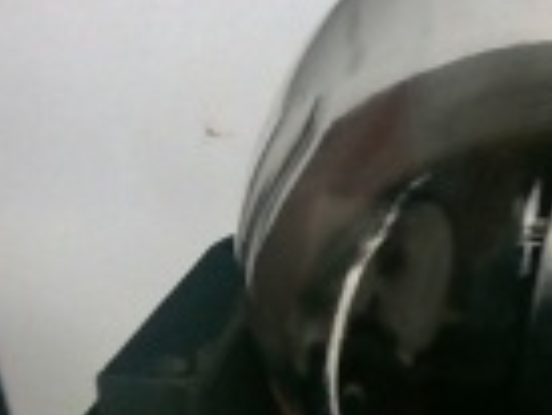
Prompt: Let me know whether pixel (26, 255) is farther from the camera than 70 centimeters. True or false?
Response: false

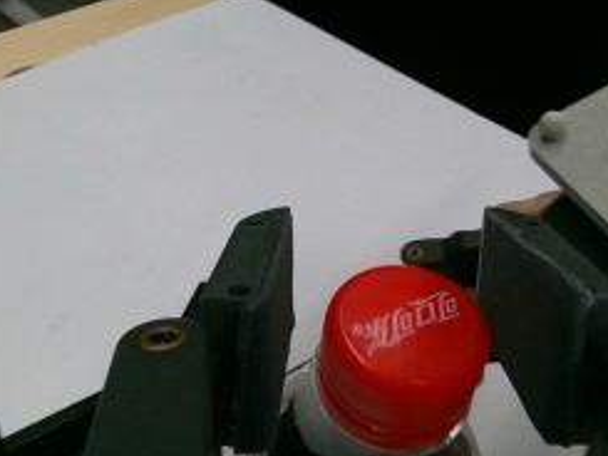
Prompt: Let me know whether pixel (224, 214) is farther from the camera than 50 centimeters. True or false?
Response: false

